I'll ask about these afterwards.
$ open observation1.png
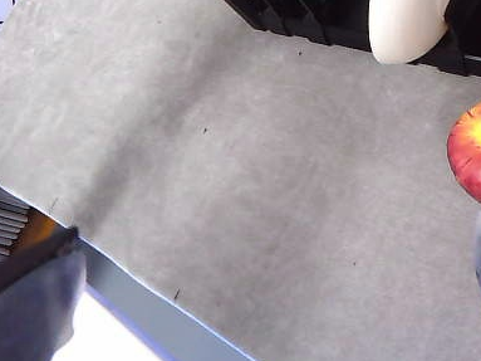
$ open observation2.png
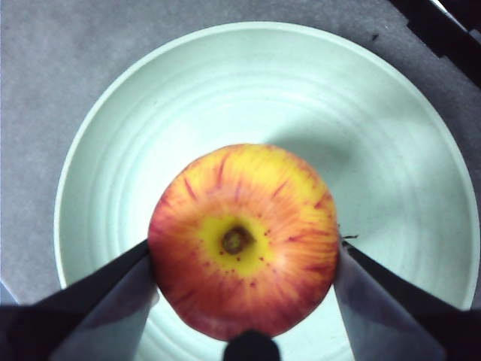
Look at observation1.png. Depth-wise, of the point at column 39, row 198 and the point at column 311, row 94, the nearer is the point at column 311, row 94.
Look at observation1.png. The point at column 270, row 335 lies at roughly 45cm from the camera.
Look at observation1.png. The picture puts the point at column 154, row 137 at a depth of 61cm.
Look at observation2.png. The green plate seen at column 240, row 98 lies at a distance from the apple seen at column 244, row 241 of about 10cm.
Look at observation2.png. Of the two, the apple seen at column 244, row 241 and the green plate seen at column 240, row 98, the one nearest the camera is the apple.
